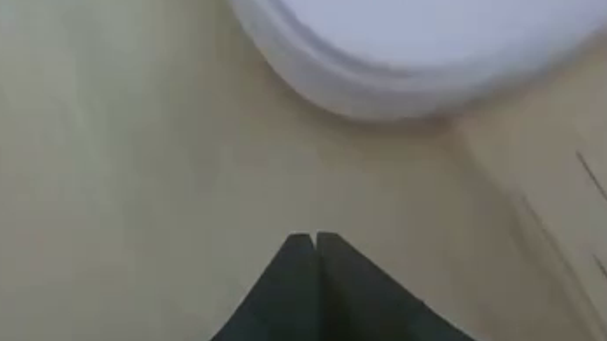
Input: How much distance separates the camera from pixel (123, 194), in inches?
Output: 5.2 in.
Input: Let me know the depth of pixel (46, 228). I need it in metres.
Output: 0.131 m.
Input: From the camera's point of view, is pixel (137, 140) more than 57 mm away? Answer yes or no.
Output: Yes.
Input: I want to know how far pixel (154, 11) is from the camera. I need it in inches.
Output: 5.7 in.
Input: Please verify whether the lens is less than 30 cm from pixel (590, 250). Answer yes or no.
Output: Yes.
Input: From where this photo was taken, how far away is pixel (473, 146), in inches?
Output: 5.3 in.
